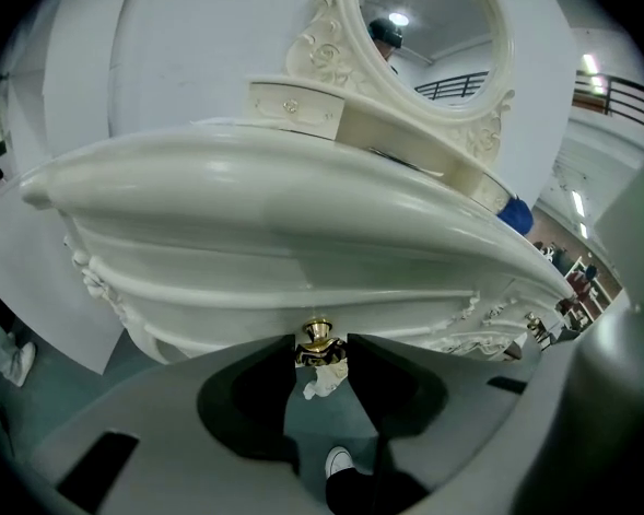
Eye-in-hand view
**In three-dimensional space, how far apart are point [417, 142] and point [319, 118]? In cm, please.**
22.3 cm.

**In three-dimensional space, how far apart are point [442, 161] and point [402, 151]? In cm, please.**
10.5 cm.

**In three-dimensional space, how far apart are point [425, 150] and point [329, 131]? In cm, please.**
23.6 cm.

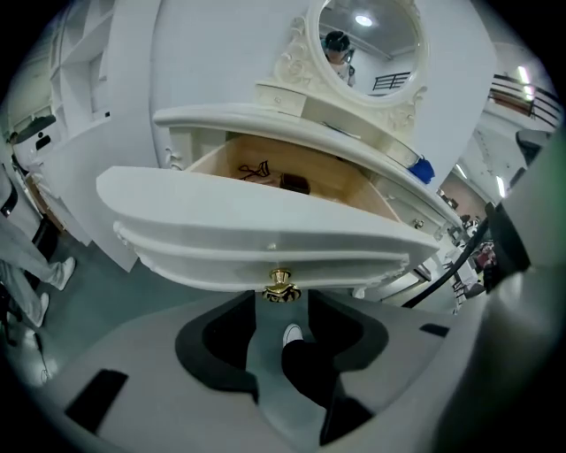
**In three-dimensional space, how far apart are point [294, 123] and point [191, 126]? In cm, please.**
18.1 cm.

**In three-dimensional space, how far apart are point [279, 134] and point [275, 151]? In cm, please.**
9.3 cm.

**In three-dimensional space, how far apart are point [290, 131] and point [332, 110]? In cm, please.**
37.1 cm.

